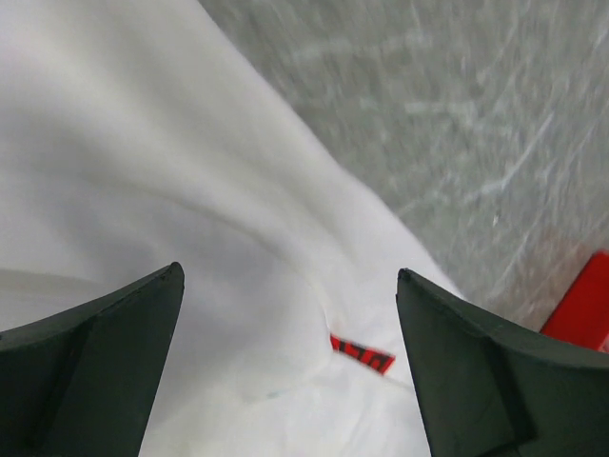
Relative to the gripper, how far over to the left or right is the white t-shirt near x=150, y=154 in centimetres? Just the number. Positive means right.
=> -6.8
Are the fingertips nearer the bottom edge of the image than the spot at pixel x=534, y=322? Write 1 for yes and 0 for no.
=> 0
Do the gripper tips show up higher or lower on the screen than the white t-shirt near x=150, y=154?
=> lower
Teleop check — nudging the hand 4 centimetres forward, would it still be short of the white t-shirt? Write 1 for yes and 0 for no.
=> 1
